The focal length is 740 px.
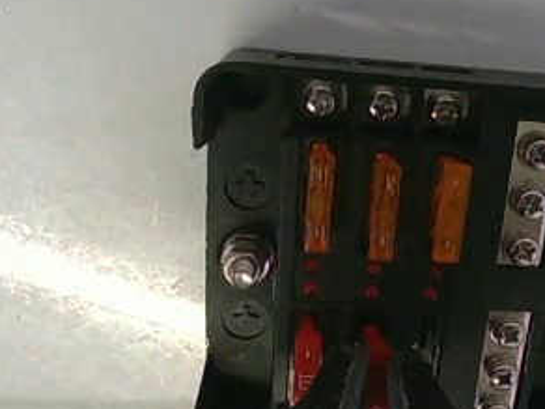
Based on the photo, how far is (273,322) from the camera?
15.3 cm

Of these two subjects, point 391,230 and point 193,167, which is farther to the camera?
point 193,167

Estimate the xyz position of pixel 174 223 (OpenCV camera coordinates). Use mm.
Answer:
(-21, 5, 171)

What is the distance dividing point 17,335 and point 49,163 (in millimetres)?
44

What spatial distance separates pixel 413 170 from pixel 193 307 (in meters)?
0.07

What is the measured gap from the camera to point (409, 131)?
138 mm

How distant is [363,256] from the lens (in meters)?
0.14

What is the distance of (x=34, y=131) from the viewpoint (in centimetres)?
16.6

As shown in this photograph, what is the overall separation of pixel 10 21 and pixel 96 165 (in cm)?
3.2

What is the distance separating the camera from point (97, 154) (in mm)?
167

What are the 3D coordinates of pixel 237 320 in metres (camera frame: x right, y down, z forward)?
(-0.007, 0.024, 0.155)

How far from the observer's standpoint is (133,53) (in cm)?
16.0

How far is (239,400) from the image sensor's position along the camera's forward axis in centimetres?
16.1

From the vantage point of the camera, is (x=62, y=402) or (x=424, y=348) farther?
(x=62, y=402)

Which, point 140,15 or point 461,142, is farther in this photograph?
point 140,15

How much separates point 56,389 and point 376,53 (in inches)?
4.39

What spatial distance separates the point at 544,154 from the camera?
5.29 inches

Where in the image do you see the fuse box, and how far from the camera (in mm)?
(422, 262), 142 mm
